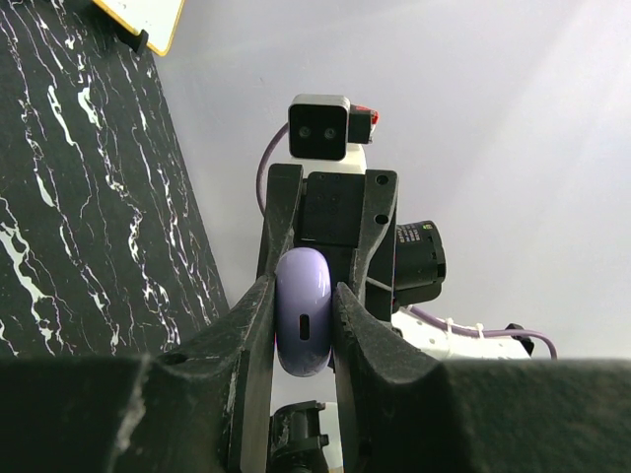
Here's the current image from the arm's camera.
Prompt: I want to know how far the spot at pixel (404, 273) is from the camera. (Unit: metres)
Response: 0.320 metres

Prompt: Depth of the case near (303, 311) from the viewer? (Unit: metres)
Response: 0.130 metres

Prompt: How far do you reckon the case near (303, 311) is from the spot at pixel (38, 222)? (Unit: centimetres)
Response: 25.8 centimetres

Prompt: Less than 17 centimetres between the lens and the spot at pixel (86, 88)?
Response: no

